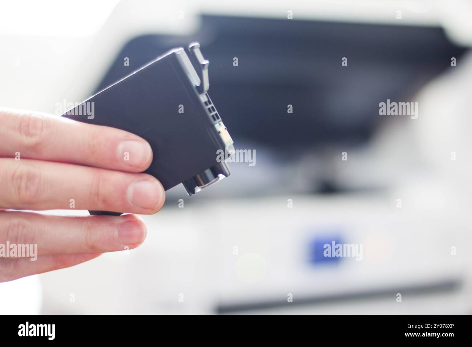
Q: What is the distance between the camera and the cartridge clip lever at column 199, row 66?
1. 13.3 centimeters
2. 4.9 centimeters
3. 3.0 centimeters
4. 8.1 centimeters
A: 1.
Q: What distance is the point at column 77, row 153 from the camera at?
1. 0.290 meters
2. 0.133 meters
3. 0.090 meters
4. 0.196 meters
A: 2.
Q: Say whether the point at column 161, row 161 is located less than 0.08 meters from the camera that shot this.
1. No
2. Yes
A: 1.
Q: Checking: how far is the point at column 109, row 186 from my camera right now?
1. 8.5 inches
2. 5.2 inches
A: 2.
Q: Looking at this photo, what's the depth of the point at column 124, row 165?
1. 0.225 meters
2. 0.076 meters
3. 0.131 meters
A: 3.
